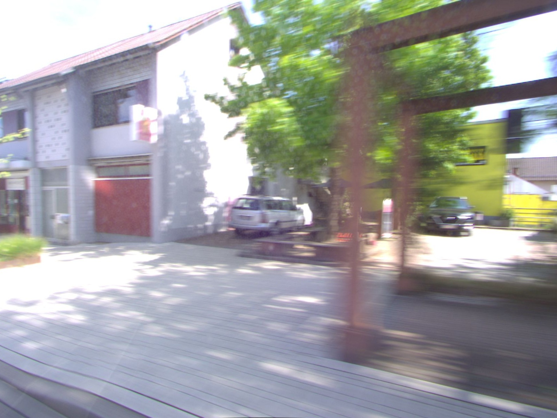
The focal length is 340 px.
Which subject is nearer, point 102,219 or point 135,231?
point 135,231

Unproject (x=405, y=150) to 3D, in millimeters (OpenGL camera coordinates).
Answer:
(2079, 913, -5744)

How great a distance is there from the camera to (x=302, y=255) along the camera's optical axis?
328 centimetres

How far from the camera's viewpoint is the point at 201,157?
44.1 ft

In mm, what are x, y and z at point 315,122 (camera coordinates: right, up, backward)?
(349, 795, -3304)

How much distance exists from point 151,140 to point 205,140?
2.84 m

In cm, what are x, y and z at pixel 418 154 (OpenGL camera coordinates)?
(211, 78, -531)

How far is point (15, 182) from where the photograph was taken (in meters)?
15.8

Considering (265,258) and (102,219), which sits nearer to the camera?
(265,258)

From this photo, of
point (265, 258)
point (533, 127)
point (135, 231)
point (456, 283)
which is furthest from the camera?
point (135, 231)

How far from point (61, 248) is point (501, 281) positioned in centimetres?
1202

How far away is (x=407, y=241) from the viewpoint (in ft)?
44.3

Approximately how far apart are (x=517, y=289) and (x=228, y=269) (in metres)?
5.07

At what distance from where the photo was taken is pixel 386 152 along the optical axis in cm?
566

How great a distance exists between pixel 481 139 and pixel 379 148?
1.67 m

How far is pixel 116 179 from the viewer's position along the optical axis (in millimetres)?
12077

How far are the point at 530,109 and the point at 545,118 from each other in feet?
1.72

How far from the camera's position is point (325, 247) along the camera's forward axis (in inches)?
371

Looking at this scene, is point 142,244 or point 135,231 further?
point 135,231

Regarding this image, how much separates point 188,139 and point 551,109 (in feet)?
34.8

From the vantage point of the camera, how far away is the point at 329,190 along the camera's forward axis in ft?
64.8

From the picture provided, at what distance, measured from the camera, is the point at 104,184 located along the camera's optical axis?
12.4m

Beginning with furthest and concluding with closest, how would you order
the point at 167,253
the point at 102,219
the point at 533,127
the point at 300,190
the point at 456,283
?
the point at 102,219
the point at 167,253
the point at 456,283
the point at 533,127
the point at 300,190
